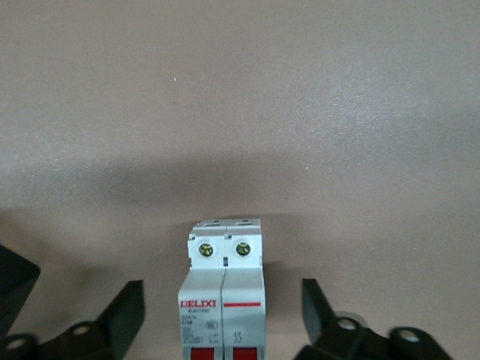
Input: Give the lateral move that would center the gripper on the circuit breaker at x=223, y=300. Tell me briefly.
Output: Close to 0.3 cm to the right.
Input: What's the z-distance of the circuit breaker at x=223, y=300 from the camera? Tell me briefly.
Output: It's roughly 12.6 cm from the lens.
